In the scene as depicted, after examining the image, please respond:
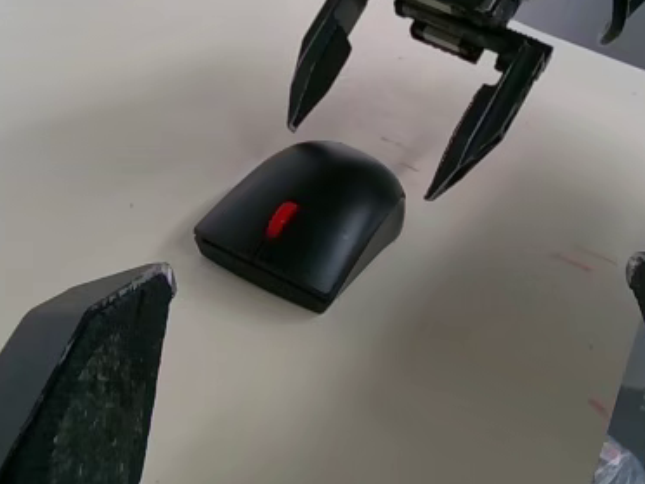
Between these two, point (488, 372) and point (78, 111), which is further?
point (78, 111)

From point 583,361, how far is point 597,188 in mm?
178

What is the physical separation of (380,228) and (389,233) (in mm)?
14

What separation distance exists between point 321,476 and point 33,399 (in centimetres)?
12.8

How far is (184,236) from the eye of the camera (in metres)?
0.261

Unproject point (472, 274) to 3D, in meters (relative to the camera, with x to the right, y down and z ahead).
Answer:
(0.062, 0.013, 0.280)

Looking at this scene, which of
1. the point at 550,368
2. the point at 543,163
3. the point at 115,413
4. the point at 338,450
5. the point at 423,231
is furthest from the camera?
the point at 543,163

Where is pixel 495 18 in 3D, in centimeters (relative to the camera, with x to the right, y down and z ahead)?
(6.9, -9.0, 27.0)

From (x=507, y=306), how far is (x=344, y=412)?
0.097m

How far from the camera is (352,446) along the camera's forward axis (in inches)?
7.47

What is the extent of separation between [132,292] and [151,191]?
0.203 meters

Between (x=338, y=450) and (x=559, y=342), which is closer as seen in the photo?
(x=338, y=450)

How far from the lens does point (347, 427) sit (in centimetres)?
19.5

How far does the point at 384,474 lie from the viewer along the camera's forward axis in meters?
0.184

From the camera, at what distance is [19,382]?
0.065 metres

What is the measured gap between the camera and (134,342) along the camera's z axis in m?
0.087

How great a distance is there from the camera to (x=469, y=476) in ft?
0.622

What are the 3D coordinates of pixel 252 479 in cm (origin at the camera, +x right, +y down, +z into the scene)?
(-1.8, 5.9, 17.4)

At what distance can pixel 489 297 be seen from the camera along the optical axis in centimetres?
26.9

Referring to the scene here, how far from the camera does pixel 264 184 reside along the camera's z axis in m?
0.259

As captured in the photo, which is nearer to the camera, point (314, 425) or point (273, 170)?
point (314, 425)

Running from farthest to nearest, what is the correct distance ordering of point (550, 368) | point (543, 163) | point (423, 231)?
1. point (543, 163)
2. point (423, 231)
3. point (550, 368)

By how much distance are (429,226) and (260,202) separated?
0.301ft
